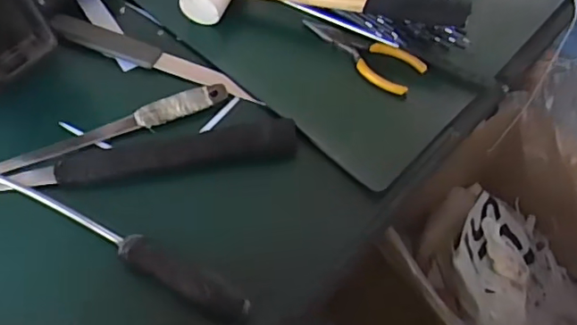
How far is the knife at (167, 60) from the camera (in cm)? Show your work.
Edges: (54, 28), (264, 104)
True span across the view ≈ 20.7 cm
Apparent span = sqrt((264 - 54)^2 + (104 - 28)^2) = 223 px
Focal length ≈ 550 px
Depth = focal length * true span / apparent span = 550 * 20.7 / 223 = 51.1 cm
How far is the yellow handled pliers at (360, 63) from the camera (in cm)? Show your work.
Edges: (315, 22), (420, 74)
True span across the view ≈ 10.8 cm
Apparent span = sqrt((420 - 315)^2 + (74 - 22)^2) = 117 px
Depth = focal length * true span / apparent span = 550 * 10.8 / 117 = 50.8 cm
